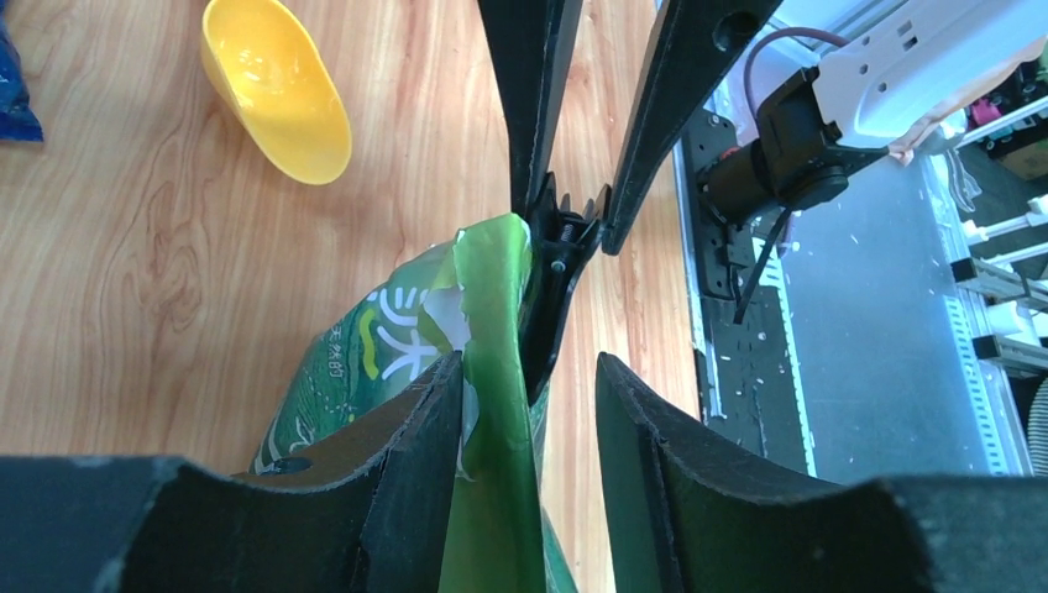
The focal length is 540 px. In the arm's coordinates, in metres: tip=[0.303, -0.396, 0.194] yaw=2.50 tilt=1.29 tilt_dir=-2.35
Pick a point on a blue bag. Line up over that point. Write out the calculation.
Blue bag: at (27, 130)
Where the gripper would land: (528, 364)
Offset right in the image ≈ -0.175 m
Offset up in the image ≈ 0.111 m
Image right, in the arm's axes = (cos(yaw), sin(yaw)) = (cos(2.50), sin(2.50)) = (-0.801, 0.598)
Image up, in the arm's axes = (-sin(yaw), cos(yaw)) = (-0.598, -0.801)
Move = offset right · image right + offset up · image up = -0.175 · (-0.801, 0.598) + 0.111 · (-0.598, -0.801) = (0.074, -0.194) m
Target = tip + move = (0.303, -0.396) + (0.074, -0.194) = (0.377, -0.590) m
Distance to move = √(0.074² + (-0.194)²) = 0.208 m
Lined up to begin with (within 0.02 m)? 0.208 ≥ 0.02, so no
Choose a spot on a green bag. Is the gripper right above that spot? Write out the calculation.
Green bag: at (441, 309)
Where the gripper would land: (528, 364)
Offset right in the image ≈ -0.019 m
Offset up in the image ≈ 0.021 m
Image right, in the arm's axes = (cos(yaw), sin(yaw)) = (cos(2.50), sin(2.50)) = (-0.801, 0.598)
Image up, in the arm's axes = (-sin(yaw), cos(yaw)) = (-0.598, -0.801)
Move = offset right · image right + offset up · image up = -0.019 · (-0.801, 0.598) + 0.021 · (-0.598, -0.801) = (0.003, -0.028) m
Target = tip + move = (0.303, -0.396) + (0.003, -0.028) = (0.306, -0.424) m
Distance to move = √(0.003² + (-0.028)²) = 0.028 m
Lined up (within 0.02 m)? 0.028 ≥ 0.02, so no
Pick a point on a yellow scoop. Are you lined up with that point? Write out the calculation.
Yellow scoop: at (263, 67)
Where the gripper would land: (528, 364)
Offset right in the image ≈ -0.099 m
Offset up in the image ≈ 0.201 m
Image right, in the arm's axes = (cos(yaw), sin(yaw)) = (cos(2.50), sin(2.50)) = (-0.801, 0.598)
Image up, in the arm's axes = (-sin(yaw), cos(yaw)) = (-0.598, -0.801)
Move = offset right · image right + offset up · image up = -0.099 · (-0.801, 0.598) + 0.201 · (-0.598, -0.801) = (-0.041, -0.220) m
Target = tip + move = (0.303, -0.396) + (-0.041, -0.220) = (0.262, -0.616) m
Distance to move = √((-0.041)² + (-0.220)²) = 0.224 m
Lined up (within 0.02 m)? 0.224 ≥ 0.02, so no
